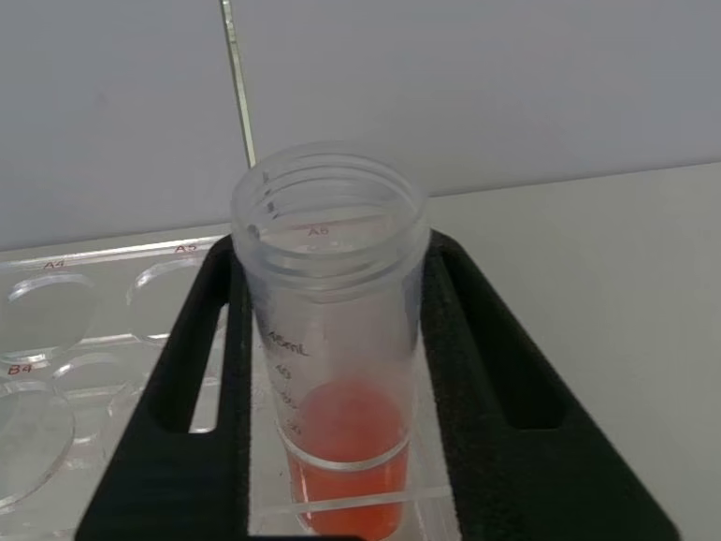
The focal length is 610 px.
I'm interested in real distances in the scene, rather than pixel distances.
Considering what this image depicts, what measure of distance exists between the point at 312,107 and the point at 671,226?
0.578 ft

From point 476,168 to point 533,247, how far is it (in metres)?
0.045

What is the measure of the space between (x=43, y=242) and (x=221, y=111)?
4.64 inches

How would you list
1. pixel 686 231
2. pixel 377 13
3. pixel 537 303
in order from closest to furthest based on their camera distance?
pixel 377 13 → pixel 537 303 → pixel 686 231

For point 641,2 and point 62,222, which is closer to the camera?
point 641,2

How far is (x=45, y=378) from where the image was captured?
226mm

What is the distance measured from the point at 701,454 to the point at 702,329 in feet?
0.195

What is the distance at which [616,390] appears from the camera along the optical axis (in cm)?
23.1

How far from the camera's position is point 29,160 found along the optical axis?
25.6 cm

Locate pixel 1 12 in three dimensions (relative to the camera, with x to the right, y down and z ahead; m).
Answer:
(-0.135, -0.098, 0.211)

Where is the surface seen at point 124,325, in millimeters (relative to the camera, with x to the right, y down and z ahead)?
(-101, 24, 248)

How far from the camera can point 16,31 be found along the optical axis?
21.6 cm

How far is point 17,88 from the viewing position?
232mm

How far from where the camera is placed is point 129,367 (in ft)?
0.759

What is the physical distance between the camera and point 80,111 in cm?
24.4

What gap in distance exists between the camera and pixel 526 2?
0.243m

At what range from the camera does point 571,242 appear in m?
0.292

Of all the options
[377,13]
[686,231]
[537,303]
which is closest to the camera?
[377,13]

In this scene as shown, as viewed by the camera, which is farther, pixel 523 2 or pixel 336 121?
pixel 336 121

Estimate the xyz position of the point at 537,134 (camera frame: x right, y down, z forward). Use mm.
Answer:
(80, -63, 289)

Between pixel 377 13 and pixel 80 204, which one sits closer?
pixel 377 13

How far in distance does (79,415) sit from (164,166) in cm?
11.6

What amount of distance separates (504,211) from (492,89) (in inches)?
2.57
